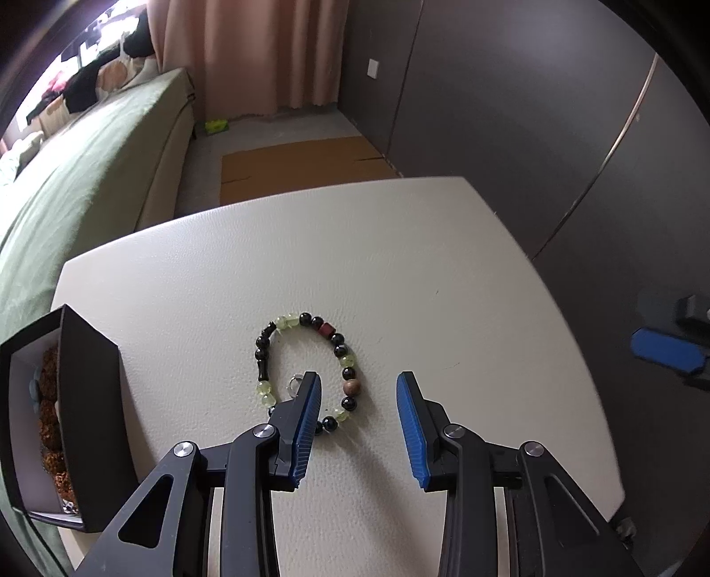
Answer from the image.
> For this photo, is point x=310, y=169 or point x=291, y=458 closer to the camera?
Point x=291, y=458
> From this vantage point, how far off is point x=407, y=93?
70.9 centimeters
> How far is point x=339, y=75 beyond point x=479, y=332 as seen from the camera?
88.2 centimeters
